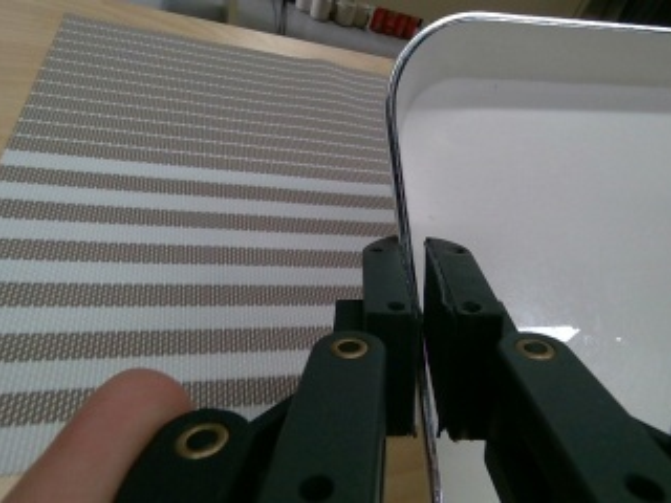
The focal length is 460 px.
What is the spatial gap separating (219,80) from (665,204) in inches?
10.90

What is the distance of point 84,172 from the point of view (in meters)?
0.231

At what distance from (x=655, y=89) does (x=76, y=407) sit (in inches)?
9.47

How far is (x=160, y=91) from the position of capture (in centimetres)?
29.3

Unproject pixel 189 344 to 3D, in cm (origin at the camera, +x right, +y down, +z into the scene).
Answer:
(-5.7, 3.7, 18.6)

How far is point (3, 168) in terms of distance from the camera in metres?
0.220

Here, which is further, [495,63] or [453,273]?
[495,63]

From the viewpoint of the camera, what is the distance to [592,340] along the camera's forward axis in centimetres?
12.7

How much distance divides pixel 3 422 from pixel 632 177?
22.8 cm

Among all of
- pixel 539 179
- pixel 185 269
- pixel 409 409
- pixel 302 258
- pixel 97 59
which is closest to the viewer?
pixel 409 409

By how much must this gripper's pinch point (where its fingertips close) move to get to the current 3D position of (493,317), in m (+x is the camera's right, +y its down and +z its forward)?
(0.007, 0.003, -0.040)

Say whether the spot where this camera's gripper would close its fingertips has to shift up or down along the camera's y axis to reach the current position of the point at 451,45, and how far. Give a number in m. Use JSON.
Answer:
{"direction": "up", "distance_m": 0.073}

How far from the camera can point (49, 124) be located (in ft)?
0.810

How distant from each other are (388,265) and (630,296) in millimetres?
95

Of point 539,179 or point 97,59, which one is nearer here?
point 539,179

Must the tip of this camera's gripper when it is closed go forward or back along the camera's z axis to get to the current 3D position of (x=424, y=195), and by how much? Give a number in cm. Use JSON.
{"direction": "forward", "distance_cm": 2.9}

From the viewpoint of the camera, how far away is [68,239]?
204mm

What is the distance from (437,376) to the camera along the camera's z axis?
3.15 inches

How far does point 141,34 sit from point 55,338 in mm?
245

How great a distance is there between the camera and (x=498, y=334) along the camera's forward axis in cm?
7.3

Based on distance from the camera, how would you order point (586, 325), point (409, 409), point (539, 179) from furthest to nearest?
point (539, 179) → point (586, 325) → point (409, 409)

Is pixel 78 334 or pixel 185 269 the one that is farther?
pixel 185 269

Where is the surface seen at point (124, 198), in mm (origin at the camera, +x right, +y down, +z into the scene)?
(-100, -26, 227)

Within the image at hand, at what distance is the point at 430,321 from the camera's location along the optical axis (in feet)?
0.278

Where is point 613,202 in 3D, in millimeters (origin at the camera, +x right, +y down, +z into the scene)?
(99, -17, 153)

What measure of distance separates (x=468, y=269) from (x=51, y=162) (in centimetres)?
22.1

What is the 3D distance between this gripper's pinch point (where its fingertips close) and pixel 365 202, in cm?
16.7
